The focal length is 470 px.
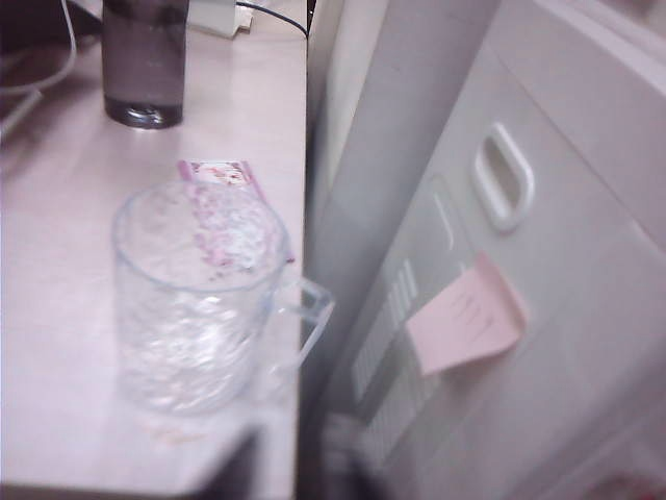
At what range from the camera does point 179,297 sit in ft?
0.674

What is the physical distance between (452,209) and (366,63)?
0.523 ft

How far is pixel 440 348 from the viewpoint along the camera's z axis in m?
0.293

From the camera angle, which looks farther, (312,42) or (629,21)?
(312,42)

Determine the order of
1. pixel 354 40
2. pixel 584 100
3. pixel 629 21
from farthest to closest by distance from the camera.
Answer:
1. pixel 354 40
2. pixel 629 21
3. pixel 584 100

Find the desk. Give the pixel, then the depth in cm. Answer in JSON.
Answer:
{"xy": [62, 345], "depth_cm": 26.2}

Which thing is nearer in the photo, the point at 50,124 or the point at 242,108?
the point at 50,124

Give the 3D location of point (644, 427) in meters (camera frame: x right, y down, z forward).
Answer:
(0.128, 0.074, 0.200)

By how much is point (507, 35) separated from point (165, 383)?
0.306 metres

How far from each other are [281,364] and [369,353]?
0.772 ft

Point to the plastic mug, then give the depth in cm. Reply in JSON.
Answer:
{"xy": [199, 297], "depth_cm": 20.5}

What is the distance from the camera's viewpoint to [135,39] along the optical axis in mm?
408

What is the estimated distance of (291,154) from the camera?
1.604 feet

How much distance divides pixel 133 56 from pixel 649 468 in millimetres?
466

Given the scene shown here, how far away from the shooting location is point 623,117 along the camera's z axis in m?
0.210

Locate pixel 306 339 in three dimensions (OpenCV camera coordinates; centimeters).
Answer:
(-2.4, 5.9, 31.9)

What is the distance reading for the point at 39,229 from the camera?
1.046ft

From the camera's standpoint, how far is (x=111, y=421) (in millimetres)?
239

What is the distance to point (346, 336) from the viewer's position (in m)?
0.643
